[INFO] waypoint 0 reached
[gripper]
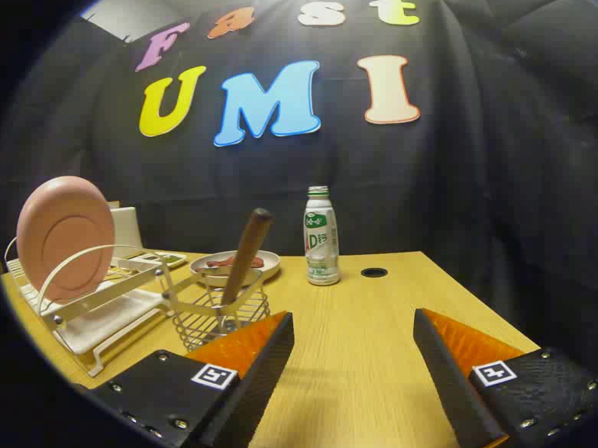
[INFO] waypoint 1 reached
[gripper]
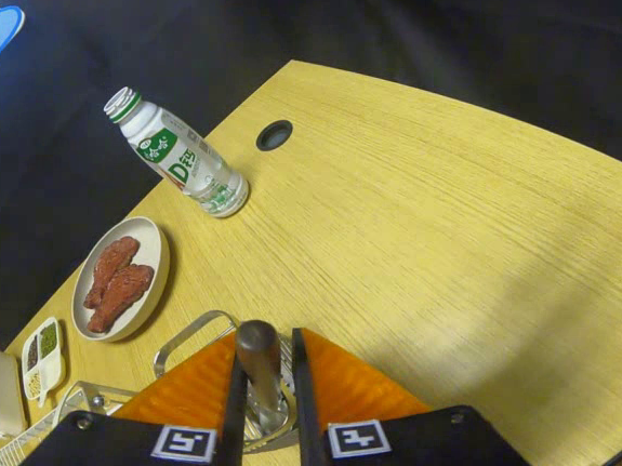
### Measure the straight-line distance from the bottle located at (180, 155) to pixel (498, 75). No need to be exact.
0.56 meters.

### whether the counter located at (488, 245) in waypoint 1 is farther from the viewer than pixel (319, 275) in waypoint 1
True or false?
False.

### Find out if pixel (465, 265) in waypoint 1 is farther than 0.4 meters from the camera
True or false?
False.

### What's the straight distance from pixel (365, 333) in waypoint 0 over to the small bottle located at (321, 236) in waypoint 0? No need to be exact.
0.21 meters.

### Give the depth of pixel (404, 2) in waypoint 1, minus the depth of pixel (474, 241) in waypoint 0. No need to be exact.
-0.11 meters.

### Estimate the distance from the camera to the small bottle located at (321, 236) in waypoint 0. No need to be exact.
0.43 meters.

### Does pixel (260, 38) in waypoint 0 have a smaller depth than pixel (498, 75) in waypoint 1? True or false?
False.

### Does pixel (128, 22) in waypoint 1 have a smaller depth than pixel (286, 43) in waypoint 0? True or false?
True.

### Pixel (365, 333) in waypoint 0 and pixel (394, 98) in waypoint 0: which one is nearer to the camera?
Pixel (365, 333) in waypoint 0.

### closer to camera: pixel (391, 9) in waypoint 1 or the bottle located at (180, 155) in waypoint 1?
The bottle located at (180, 155) in waypoint 1.

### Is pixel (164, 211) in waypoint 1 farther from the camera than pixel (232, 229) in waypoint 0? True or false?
False.

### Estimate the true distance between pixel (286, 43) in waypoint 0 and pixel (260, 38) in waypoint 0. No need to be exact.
0.12 meters.

